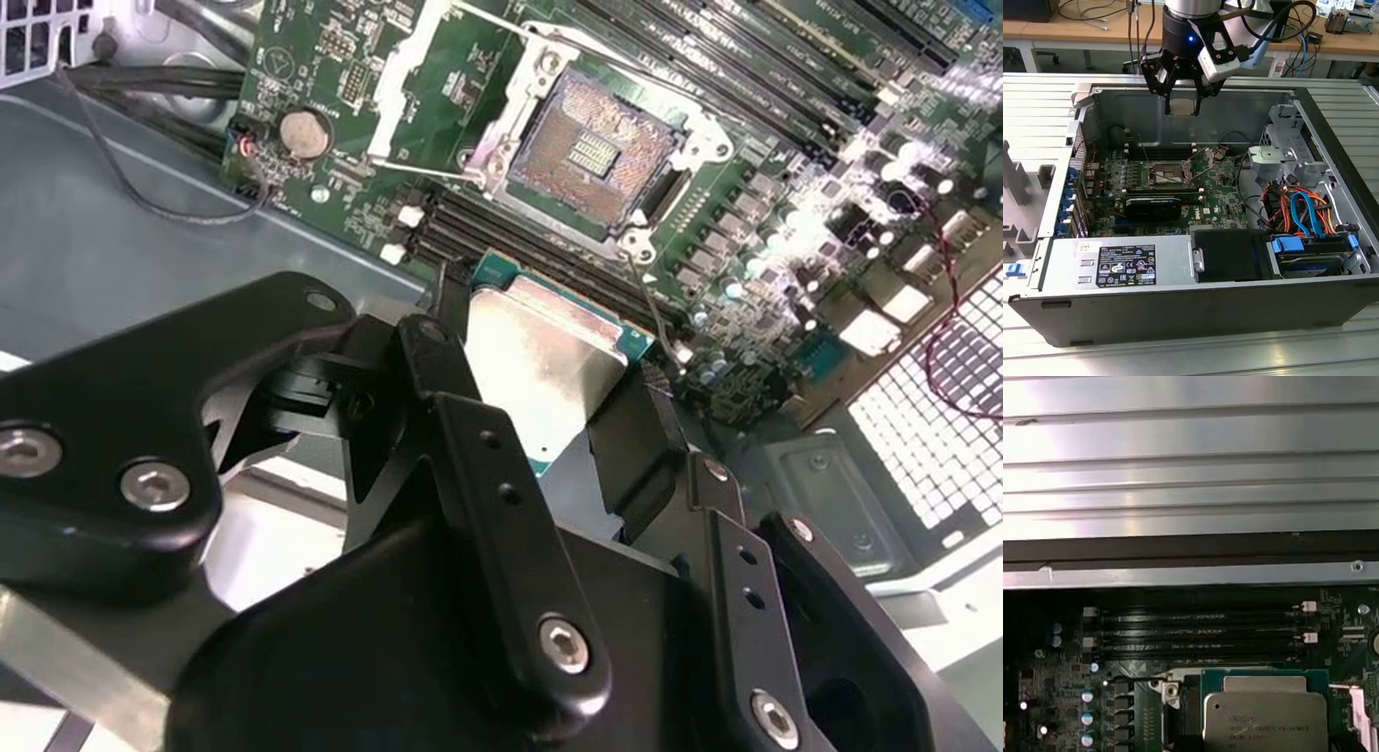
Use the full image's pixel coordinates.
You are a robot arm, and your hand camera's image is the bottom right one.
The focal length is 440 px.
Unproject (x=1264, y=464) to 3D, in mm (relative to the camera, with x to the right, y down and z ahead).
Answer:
(57, -76, 334)

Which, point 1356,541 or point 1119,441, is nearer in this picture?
point 1356,541

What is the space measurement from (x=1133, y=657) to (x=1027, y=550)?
15.7cm

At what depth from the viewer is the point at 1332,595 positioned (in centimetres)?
29.8

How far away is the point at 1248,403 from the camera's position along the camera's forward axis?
0.34 meters

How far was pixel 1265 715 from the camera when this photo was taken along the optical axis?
14.1cm

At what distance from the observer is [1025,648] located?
1.048ft

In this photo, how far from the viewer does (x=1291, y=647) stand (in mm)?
294

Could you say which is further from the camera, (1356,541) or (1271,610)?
(1271,610)

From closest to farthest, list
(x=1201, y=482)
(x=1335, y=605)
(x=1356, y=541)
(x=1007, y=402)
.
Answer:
(x=1356, y=541) → (x=1335, y=605) → (x=1201, y=482) → (x=1007, y=402)

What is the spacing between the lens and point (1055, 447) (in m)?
0.36

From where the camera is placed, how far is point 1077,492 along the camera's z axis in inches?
13.86

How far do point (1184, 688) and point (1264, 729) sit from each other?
0.539 feet

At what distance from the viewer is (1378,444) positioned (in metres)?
0.32

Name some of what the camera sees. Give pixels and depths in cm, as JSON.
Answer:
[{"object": "cpu", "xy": [1264, 747], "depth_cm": 14.1}]

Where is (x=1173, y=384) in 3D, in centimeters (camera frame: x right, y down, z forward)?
(-1.4, -14.3, 35.1)

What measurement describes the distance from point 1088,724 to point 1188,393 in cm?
25.9

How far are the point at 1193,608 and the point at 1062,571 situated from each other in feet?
0.50
